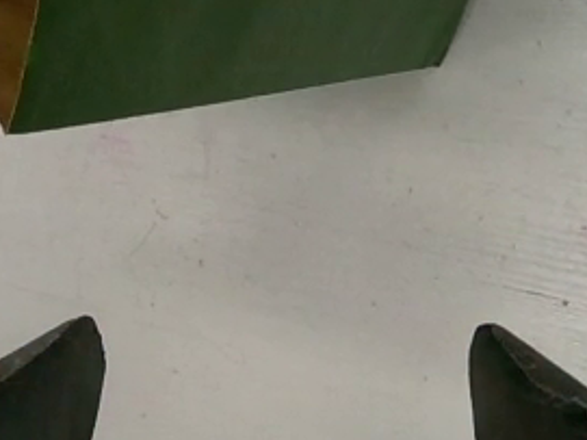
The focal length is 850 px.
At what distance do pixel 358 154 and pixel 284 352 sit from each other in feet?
0.365

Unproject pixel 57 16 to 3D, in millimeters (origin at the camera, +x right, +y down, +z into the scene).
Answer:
(-38, -32, 138)

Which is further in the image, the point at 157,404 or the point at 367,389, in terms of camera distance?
the point at 157,404

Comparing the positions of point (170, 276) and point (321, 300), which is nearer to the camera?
point (321, 300)

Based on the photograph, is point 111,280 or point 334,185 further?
point 111,280

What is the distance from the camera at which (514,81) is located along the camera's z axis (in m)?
0.365

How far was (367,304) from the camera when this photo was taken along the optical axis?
41.4 centimetres

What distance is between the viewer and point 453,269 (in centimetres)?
39.2

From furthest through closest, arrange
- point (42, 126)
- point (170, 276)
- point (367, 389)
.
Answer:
point (170, 276) > point (367, 389) > point (42, 126)

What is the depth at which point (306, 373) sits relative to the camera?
1.428 feet

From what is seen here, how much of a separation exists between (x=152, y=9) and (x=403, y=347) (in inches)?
11.12

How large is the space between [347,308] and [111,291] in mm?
142

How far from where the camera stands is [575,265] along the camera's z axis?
1.207 feet

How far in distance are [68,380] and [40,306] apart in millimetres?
389

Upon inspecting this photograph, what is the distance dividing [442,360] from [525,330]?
0.043 meters

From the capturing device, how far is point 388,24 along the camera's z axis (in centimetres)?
28.2

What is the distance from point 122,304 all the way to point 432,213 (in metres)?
0.188

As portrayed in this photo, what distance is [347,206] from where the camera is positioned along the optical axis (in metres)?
0.409

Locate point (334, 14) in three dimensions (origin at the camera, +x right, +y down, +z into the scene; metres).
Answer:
(0.012, -0.057, 0.237)

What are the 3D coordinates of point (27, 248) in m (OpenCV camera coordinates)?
(-0.155, 0.017, 0.500)

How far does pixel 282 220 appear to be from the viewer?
0.425m

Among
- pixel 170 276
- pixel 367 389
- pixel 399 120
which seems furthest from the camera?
pixel 170 276

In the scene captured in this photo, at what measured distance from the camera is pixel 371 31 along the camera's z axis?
0.269 m
